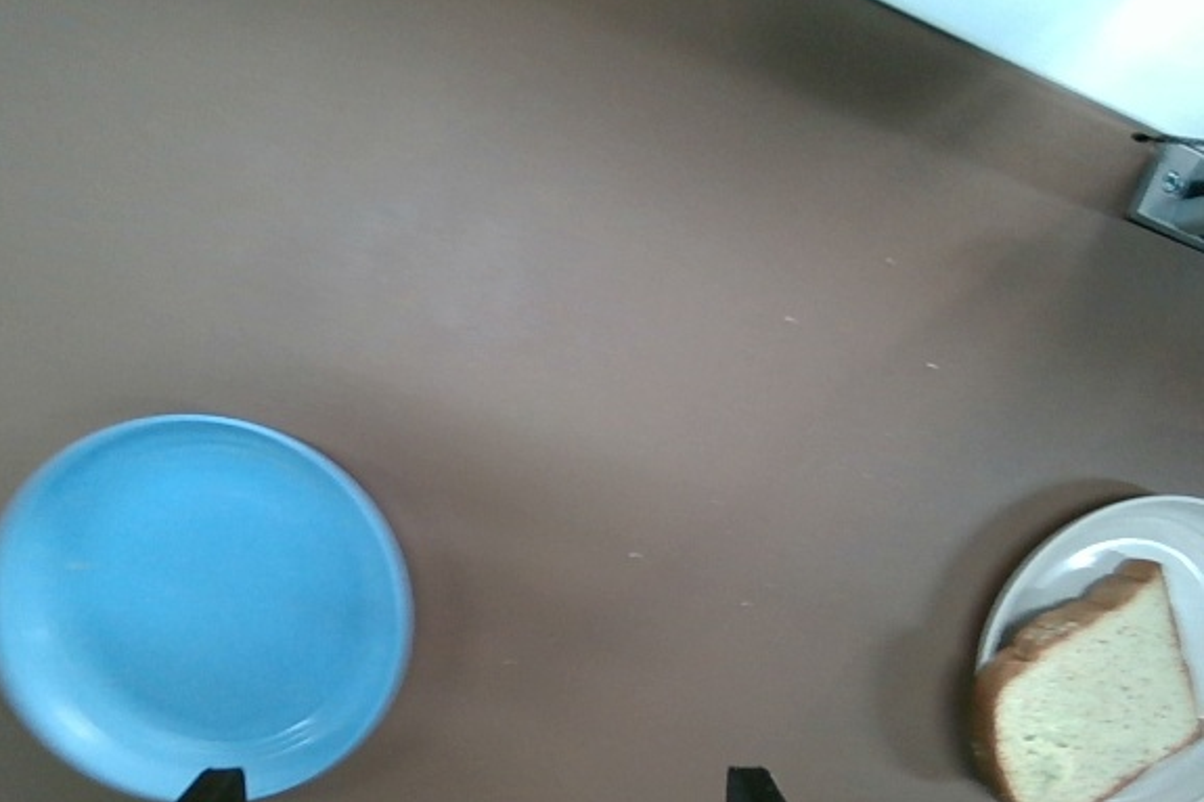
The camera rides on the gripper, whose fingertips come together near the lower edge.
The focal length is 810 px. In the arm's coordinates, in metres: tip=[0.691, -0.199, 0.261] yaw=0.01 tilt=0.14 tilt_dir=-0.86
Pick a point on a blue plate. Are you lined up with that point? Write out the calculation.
Blue plate: pixel (195, 606)
Going straight down, the gripper lands at: (476, 500)
Gap right in the image: about -0.145 m
Gap up in the image: about -0.048 m
Image right, in the arm's axes = (cos(yaw), sin(yaw)) = (cos(0.01), sin(0.01)) = (1.000, 0.010)
Image up, in the arm's axes = (-sin(yaw), cos(yaw)) = (-0.010, 1.000)
Move = gap right * image right + gap up * image up = -0.145 * (1.000, 0.010) + (-0.048) * (-0.010, 1.000) = (-0.145, -0.049) m
New position = tip + move = (0.691, -0.199) + (-0.145, -0.049) = (0.546, -0.248) m
Distance to move = sqrt((-0.145)^2 + (-0.049)^2) = 0.153 m
Lined up (within 0.02 m)? 0.153 >= 0.02, so no
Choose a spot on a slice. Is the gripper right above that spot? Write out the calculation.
Slice: pixel (1085, 700)
Going straight down, the gripper lands at: (476, 500)
Gap right in the image: about 0.334 m
Gap up in the image: about -0.121 m
Image right, in the arm's axes = (cos(yaw), sin(yaw)) = (cos(0.01), sin(0.01)) = (1.000, 0.010)
Image up, in the arm's axes = (-sin(yaw), cos(yaw)) = (-0.010, 1.000)
Move = gap right * image right + gap up * image up = 0.334 * (1.000, 0.010) + (-0.121) * (-0.010, 1.000) = (0.335, -0.118) m
New position = tip + move = (0.691, -0.199) + (0.335, -0.118) = (1.026, -0.317) m
Distance to move = sqrt(0.335^2 + (-0.118)^2) = 0.355 m
Lined up (within 0.02 m)? 0.355 >= 0.02, so no
